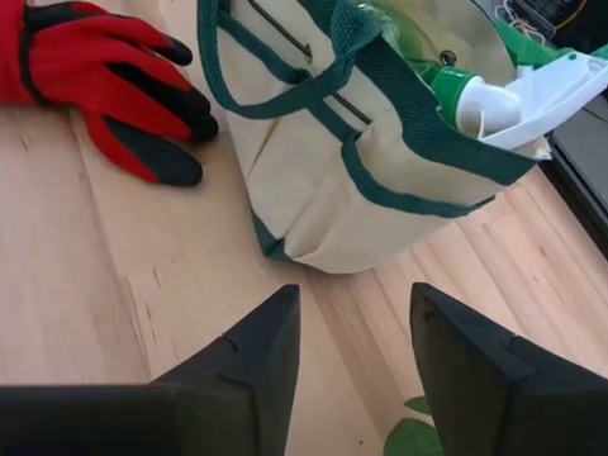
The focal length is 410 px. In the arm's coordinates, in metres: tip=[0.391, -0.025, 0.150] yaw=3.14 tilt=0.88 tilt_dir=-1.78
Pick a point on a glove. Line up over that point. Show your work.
Glove: at (9, 52)
Going straight down, the gripper lands at: (272, 385)
Offset right in the picture ≈ -0.179 m
Offset up in the picture ≈ 0.179 m
Picture right, in the arm's axes = (cos(yaw), sin(yaw)) = (cos(3.14), sin(3.14)) = (-1.000, 0.002)
Picture up, in the arm's axes = (-sin(yaw), cos(yaw)) = (-0.002, -1.000)
Move = offset right × picture right + offset up × picture up = -0.179 × (-1.000, 0.002) + 0.179 × (-0.002, -1.000) = (0.179, -0.179) m
Goal = tip + move = (0.391, -0.025) + (0.179, -0.179) = (0.570, -0.204) m
Distance to move = √(0.179² + (-0.179)²) = 0.253 m
Lined up before moving (within 0.02 m)? 0.253 ≥ 0.02, so no
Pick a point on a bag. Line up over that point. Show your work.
Bag: at (364, 172)
Going straight down, the gripper lands at: (272, 385)
Offset right in the picture ≈ 0.025 m
Offset up in the picture ≈ 0.083 m
Picture right, in the arm's axes = (cos(yaw), sin(yaw)) = (cos(3.14), sin(3.14)) = (-1.000, 0.002)
Picture up, in the arm's axes = (-sin(yaw), cos(yaw)) = (-0.002, -1.000)
Move = offset right × picture right + offset up × picture up = 0.025 × (-1.000, 0.002) + 0.083 × (-0.002, -1.000) = (-0.025, -0.083) m
Goal = tip + move = (0.391, -0.025) + (-0.025, -0.083) = (0.366, -0.108) m
Distance to move = √((-0.025)² + (-0.083)²) = 0.087 m
Lined up before moving (within 0.02 m)? 0.087 ≥ 0.02, so no
